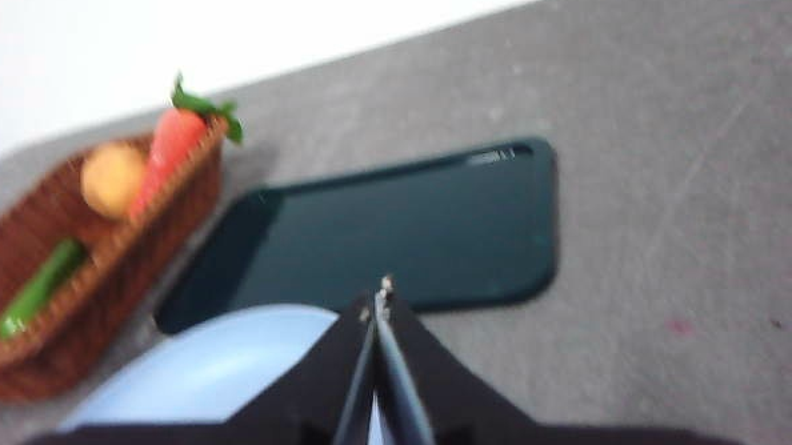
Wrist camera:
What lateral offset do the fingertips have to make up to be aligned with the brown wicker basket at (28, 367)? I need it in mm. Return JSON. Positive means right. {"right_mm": -197}
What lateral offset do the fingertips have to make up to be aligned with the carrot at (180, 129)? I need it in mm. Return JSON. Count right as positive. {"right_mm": -166}
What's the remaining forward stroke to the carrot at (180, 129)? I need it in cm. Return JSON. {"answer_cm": 39.3}
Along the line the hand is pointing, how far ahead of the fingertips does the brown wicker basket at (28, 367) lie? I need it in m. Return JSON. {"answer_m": 0.179}
